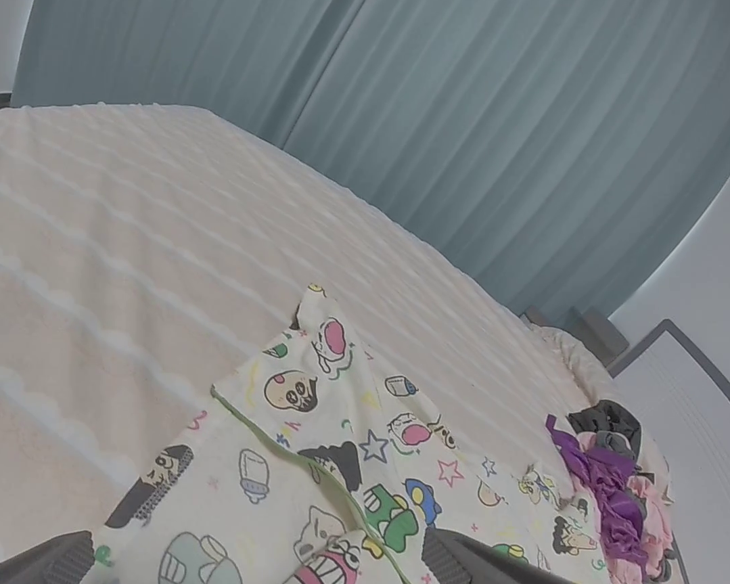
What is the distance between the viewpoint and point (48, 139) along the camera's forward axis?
14.15 inches

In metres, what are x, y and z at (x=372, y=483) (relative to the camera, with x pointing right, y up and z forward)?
(0.011, -0.133, 0.229)

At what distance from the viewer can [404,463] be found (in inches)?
11.27

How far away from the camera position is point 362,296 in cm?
51.9

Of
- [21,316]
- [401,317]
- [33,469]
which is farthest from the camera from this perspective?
[401,317]

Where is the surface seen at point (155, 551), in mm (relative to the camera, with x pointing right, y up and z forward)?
(-93, -121, 115)

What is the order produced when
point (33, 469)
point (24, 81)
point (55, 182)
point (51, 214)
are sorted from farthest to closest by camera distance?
point (24, 81) > point (55, 182) > point (51, 214) > point (33, 469)

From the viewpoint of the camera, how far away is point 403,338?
1.621ft

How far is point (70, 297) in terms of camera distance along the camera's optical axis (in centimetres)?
19.5

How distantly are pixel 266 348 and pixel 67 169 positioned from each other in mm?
344

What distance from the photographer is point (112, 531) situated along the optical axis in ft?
0.35

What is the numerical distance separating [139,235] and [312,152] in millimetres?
1238

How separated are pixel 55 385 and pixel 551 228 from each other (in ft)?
5.71

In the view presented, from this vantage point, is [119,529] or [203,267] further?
[203,267]

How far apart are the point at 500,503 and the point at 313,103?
1444 millimetres

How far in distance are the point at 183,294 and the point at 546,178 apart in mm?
1566

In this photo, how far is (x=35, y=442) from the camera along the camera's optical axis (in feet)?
0.37

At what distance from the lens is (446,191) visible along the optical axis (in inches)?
58.84

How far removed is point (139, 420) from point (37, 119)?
59.6cm

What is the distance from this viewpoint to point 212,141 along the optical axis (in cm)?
78.4

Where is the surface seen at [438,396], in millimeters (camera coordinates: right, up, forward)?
(93, -123, 425)

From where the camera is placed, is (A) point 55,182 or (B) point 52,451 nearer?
(B) point 52,451

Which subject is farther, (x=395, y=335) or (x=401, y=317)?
(x=401, y=317)
